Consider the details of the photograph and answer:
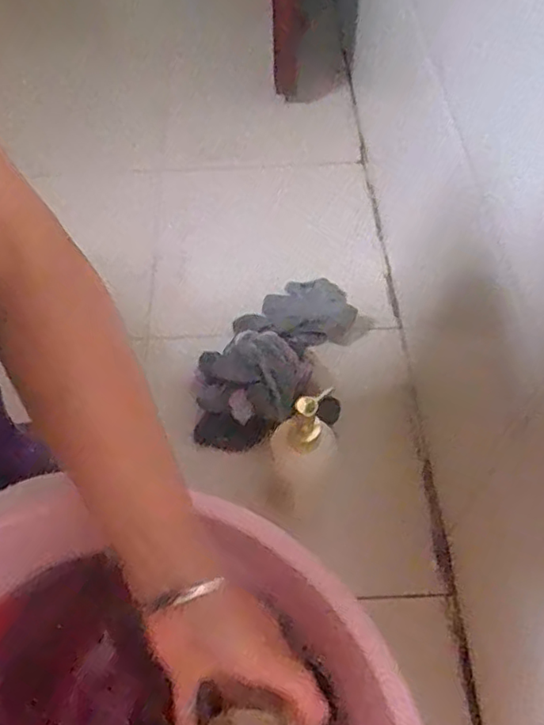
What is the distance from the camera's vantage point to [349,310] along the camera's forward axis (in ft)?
2.255

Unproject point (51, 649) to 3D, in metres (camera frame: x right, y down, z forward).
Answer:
(-0.165, 0.216, 0.448)

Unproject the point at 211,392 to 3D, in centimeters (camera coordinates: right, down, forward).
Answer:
(-6.4, 3.1, 62.2)

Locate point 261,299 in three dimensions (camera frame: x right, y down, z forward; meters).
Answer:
(-0.012, -0.077, 0.727)

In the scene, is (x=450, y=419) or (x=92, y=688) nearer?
(x=92, y=688)

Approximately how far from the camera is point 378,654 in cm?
37.0

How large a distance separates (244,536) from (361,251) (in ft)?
1.559

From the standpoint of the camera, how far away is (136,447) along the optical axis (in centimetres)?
32.4

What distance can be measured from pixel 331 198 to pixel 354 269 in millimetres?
129

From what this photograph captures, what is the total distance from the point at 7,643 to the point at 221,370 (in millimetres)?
304

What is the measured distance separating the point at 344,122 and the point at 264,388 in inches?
19.22

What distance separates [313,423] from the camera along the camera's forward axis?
1.564 ft

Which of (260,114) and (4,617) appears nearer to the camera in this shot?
(4,617)

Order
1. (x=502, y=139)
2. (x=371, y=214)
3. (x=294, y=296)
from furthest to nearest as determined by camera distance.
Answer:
(x=371, y=214)
(x=294, y=296)
(x=502, y=139)

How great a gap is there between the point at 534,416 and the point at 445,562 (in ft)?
0.544

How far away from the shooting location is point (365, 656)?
0.375m

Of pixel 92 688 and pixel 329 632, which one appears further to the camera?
pixel 92 688

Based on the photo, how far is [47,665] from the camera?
1.453ft

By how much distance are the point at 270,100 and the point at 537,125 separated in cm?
48.0

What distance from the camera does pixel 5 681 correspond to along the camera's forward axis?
43.8 centimetres

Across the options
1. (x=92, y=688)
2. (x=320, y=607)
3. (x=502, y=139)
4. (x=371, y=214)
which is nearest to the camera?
(x=320, y=607)

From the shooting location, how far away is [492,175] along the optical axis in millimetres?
661

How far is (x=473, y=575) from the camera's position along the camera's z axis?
595 millimetres
